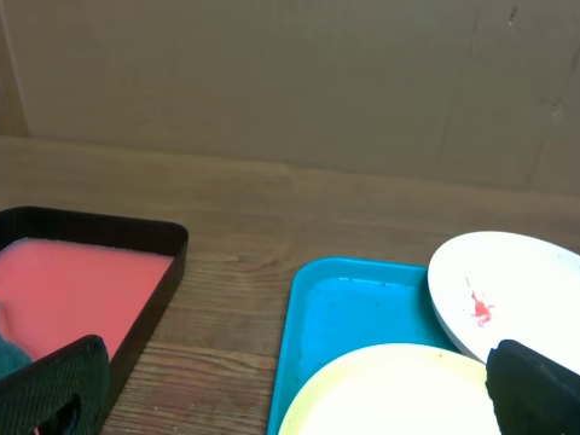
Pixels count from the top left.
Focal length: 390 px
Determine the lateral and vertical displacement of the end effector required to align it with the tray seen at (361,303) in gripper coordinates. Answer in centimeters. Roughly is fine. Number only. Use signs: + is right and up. [6, -15]
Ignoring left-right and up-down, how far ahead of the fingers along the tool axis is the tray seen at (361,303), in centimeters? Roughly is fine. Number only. 21
